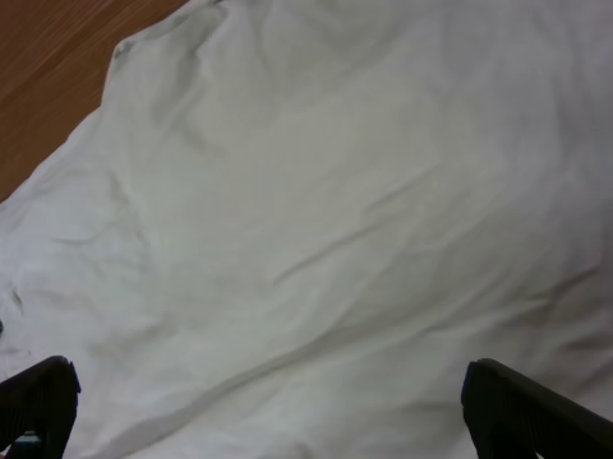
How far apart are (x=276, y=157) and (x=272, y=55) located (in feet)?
0.189

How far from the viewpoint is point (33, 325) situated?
0.365 meters

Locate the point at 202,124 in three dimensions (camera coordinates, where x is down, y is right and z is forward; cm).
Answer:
(-6.8, -6.8, 26.4)

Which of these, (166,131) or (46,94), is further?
(46,94)

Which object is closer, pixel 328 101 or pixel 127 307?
pixel 328 101

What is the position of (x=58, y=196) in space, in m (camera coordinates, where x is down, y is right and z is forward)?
(-0.028, -0.215, 0.340)

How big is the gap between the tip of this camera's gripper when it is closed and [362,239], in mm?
136

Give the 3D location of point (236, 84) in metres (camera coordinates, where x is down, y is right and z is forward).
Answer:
(-0.088, -0.042, 0.248)

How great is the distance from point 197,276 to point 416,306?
0.144 m

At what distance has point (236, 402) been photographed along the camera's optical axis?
27.4cm

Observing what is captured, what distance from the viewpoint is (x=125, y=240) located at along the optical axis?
30.5cm

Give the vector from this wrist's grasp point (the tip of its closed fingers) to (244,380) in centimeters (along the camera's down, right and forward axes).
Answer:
(6.4, -3.2, 17.3)

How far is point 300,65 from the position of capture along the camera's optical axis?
0.745 feet

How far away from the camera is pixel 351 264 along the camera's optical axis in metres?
0.227

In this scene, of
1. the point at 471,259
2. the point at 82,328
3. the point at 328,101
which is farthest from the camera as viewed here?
the point at 82,328

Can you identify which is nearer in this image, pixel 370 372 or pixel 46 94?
pixel 370 372

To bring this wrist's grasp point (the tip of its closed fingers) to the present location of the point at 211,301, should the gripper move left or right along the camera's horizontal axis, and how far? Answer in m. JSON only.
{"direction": "left", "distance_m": 0.055}

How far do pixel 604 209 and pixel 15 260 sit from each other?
44.8cm

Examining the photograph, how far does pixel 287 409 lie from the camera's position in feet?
0.844

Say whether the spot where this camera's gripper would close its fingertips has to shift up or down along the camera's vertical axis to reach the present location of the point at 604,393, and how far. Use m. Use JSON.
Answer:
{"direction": "down", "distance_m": 0.033}

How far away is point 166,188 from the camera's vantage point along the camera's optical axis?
0.284 meters

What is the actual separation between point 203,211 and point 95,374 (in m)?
0.181

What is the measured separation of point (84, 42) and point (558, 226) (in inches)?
13.37

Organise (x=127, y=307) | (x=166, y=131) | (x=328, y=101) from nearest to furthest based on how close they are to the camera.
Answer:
(x=328, y=101), (x=166, y=131), (x=127, y=307)

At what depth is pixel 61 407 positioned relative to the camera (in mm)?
85

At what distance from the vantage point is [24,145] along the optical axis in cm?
36.5

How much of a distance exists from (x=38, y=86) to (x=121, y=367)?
255mm
